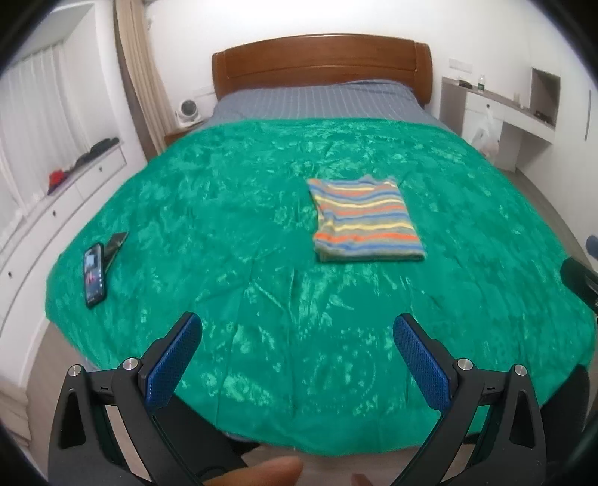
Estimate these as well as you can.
depth at the small striped shirt at [366, 221] ... 38.6cm
camera distance the wooden headboard at [321, 67] minus the green bedspread at [261, 261] ... 97.4cm
the spot at [253, 325] camera depth ... 29.0cm
